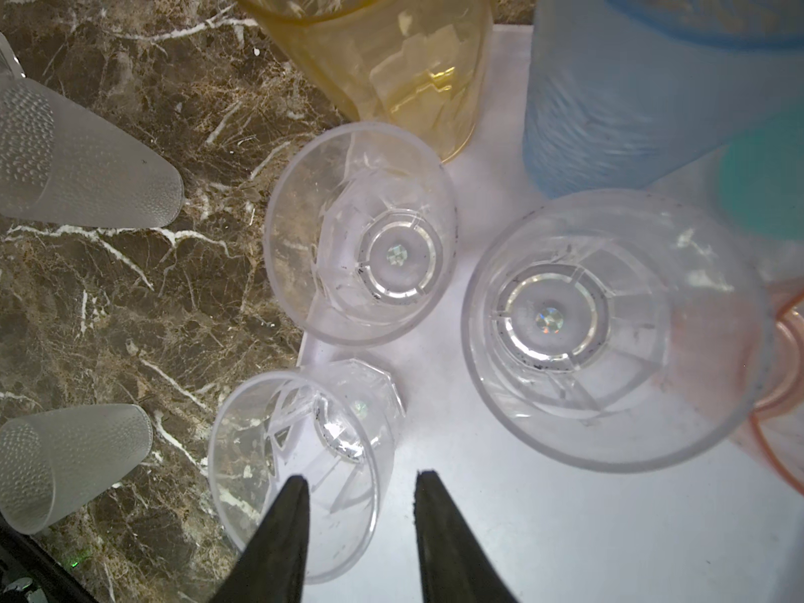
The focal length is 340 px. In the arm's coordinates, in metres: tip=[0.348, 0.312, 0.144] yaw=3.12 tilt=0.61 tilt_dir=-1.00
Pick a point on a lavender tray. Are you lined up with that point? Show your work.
Lavender tray: at (559, 521)
Going straight down, the gripper lands at: (431, 390)
Gap right in the image ~ 0.070 m
Gap up in the image ~ -0.062 m
Image right, in the arm's axes = (cos(yaw), sin(yaw)) = (cos(3.12), sin(3.12)) = (-1.000, 0.022)
Image up, in the arm's axes = (-sin(yaw), cos(yaw)) = (-0.022, -1.000)
Move = gap right * image right + gap up * image up = 0.070 * (-1.000, 0.022) + (-0.062) * (-0.022, -1.000) = (-0.069, 0.064) m
New position = tip + move = (0.348, 0.312) + (-0.069, 0.064) = (0.279, 0.376) m
Distance to move = sqrt((-0.069)**2 + 0.064**2) = 0.094 m
Lined up (within 0.02 m)? 0.094 >= 0.02, so no
